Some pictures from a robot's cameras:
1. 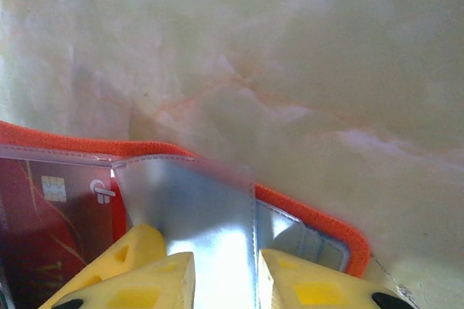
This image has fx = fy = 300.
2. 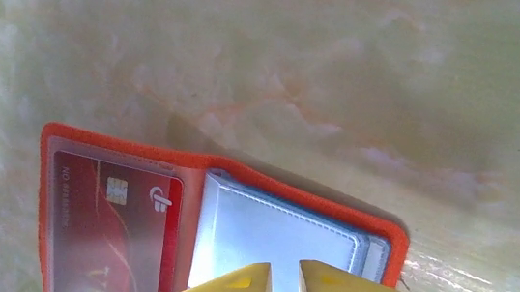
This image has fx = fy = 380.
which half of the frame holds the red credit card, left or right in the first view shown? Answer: Left
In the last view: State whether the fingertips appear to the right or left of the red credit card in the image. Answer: Right
